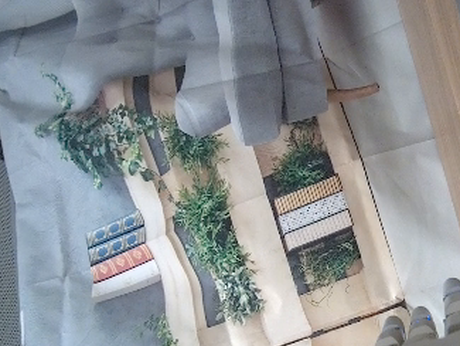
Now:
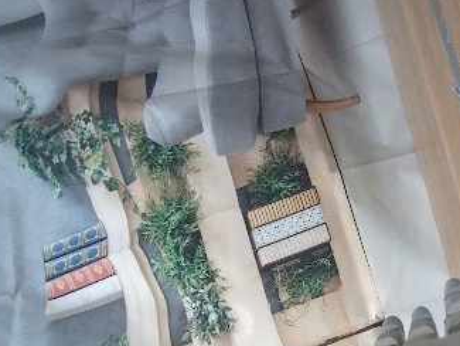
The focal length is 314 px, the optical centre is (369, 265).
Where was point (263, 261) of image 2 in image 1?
[290, 246]
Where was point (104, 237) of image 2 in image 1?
[141, 224]
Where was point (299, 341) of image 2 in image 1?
[324, 320]
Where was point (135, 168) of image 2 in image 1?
[168, 159]
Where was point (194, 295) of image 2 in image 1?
[226, 278]
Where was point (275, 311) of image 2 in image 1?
[301, 292]
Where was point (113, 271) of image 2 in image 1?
[152, 256]
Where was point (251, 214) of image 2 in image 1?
[277, 201]
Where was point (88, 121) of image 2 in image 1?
[124, 115]
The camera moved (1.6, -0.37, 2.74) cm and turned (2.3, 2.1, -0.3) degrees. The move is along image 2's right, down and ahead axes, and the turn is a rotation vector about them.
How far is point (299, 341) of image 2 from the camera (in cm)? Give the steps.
Same point in image 1: (324, 320)
Lens distortion: small, but non-square pixels can throw off triangulation
Depth ≈ 52.9 cm
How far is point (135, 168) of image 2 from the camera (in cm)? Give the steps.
Same point in image 1: (168, 159)
Lens distortion: small, but non-square pixels can throw off triangulation
Depth ≈ 54.9 cm
